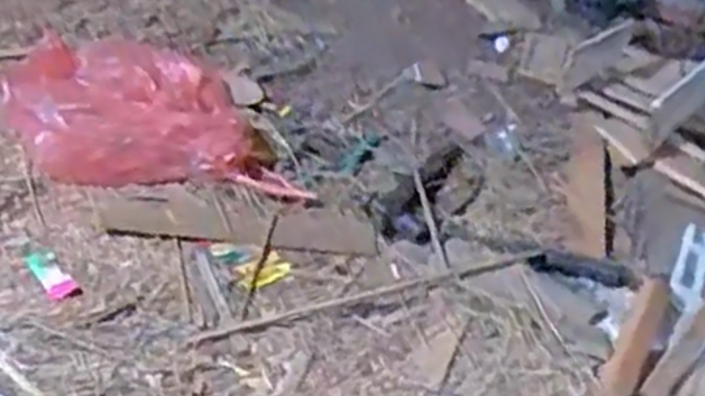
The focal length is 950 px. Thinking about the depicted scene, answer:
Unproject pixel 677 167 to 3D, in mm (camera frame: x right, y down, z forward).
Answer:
(494, -46, 1438)

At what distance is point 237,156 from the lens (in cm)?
133.1

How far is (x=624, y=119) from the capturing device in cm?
153.1

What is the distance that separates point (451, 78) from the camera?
159.8cm

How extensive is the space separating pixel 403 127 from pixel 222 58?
1.015ft

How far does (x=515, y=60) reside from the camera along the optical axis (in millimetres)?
1637

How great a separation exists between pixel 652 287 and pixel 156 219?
2.186 feet

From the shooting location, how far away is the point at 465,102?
1.564 metres

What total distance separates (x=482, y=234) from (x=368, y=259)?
0.178m

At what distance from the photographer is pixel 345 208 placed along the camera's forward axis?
134.2 cm

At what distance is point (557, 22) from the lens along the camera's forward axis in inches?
72.70

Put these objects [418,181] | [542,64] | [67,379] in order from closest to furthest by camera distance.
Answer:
[67,379], [418,181], [542,64]

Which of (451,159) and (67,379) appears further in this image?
(451,159)

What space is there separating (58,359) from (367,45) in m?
0.819

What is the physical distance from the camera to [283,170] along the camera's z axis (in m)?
1.386

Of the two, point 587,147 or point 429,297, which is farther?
point 587,147

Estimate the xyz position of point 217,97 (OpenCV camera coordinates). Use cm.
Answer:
(-19.8, -14.8, 139.1)

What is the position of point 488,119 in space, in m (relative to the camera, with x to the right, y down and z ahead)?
(0.223, -0.129, 1.547)

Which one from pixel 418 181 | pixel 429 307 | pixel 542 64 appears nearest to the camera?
pixel 429 307

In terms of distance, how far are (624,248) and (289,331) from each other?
509 mm

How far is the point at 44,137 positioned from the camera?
1254mm

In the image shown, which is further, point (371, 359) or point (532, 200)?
point (532, 200)

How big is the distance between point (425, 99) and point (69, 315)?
68.9 cm
